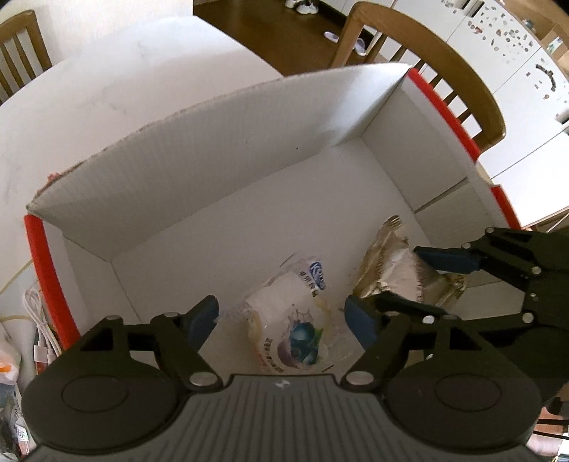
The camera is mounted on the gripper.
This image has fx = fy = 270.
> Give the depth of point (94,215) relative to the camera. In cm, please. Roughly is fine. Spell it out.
twelve centimetres
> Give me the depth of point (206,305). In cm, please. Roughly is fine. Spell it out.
twelve centimetres
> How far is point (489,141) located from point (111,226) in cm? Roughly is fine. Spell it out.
sixty-six centimetres
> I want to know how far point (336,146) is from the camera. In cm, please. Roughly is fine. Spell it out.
twenty-five centimetres
